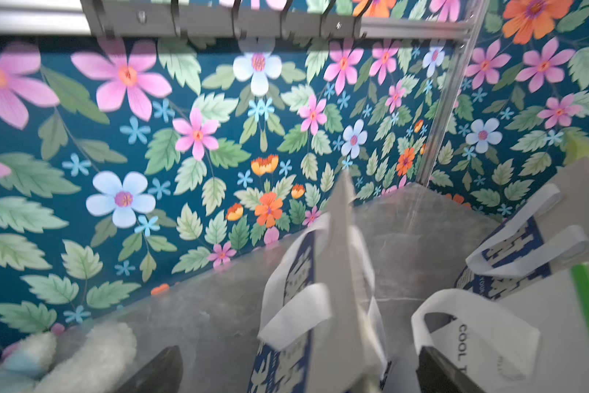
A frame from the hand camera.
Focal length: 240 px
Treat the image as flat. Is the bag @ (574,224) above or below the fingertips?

above

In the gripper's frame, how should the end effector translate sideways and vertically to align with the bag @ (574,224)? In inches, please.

10.9 inches to the right and 1.1 inches down

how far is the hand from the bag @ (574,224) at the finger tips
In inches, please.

12.5 inches

